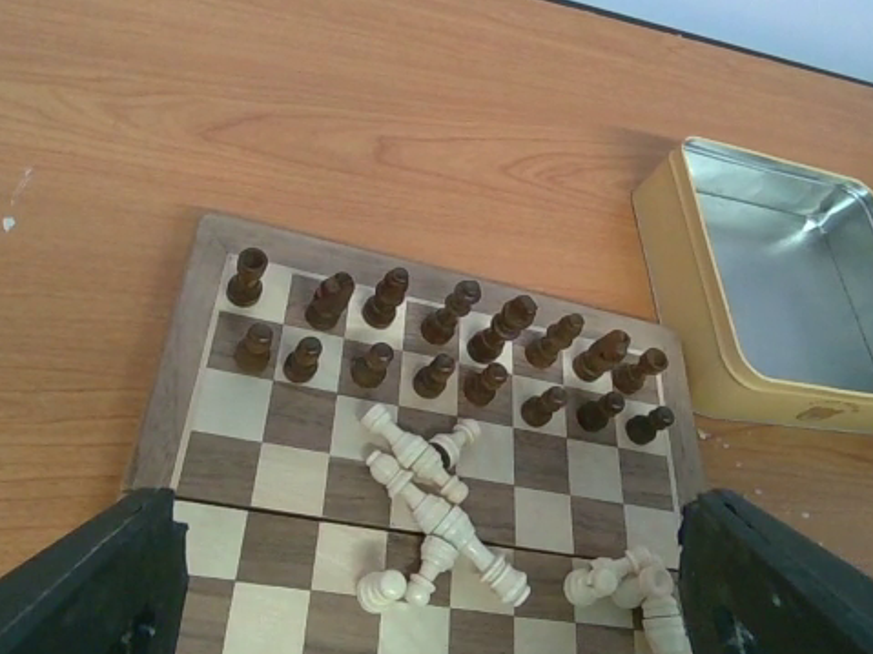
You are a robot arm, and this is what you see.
- In gripper terms, how much left/right and up/down until the tool tip points at the dark square at 480,636?
1) 21 millimeters to the right, 196 millimeters up
2) 21 millimeters to the right, 196 millimeters down
3) 21 millimeters to the left, 196 millimeters up
4) 21 millimeters to the left, 196 millimeters down
- 2
- how far is the pawn at 536,410 away from the gripper tips
1) 584 millimeters
2) 271 millimeters
- 2
- How far does the hand need to go straight ahead to be even with the dark square at 480,636?
1) 94 millimeters
2) 139 millimeters
- 2
- Measure the gap from the fingertips to the board at 250,447.
1) 70 millimeters
2) 232 millimeters
3) 128 millimeters
4) 423 millimeters
- 2
